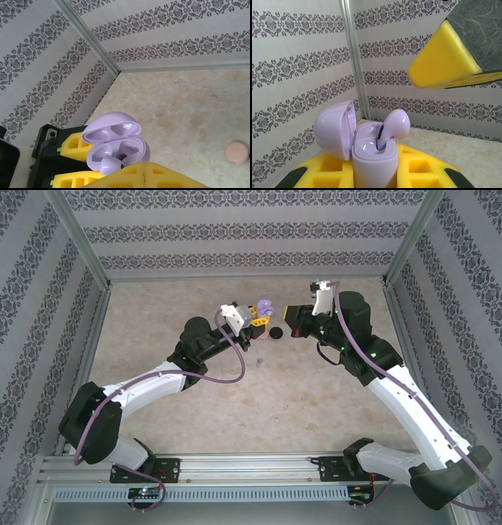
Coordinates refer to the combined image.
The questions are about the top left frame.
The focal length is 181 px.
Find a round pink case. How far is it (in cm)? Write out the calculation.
Pixel: (237, 152)
Endpoints: (237, 141), (237, 163)
Size in the image = 163 - 141 = 22 px
Actual size ≈ 5.0 cm
Distance = focal length * actual size / size in the image = 181 * 5.0 / 22 = 41.1 cm
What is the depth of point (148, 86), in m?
0.73
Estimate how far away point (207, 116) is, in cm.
51.0
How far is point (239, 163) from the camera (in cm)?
38.5
